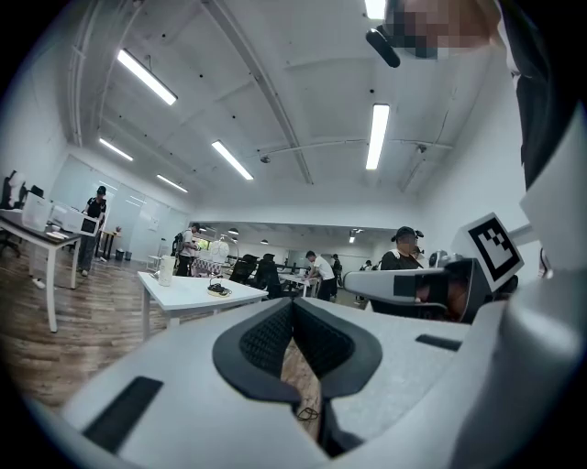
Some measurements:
Give me the range from the camera to the spot at pixel (271,195). Answer in centimeters. No need to be exact. Don't use digits.

Four hundred ten centimetres.

Tell me the distance from the camera to the spot at pixel (286,216). Answer in centimeters. No need to be exact. Don't use digits.

Three hundred seventy-six centimetres.

Is it the case that the spot at pixel (377,249) lies farther from the camera than the spot at pixel (260,107)?

Yes.

Quick one: the spot at pixel (374,251) or the spot at pixel (233,123), which is farther out from the camera?

The spot at pixel (374,251).

the depth at the spot at pixel (238,188)? Answer in centimeters. No need to be exact. Don't use digits.

Four hundred sixty-eight centimetres.

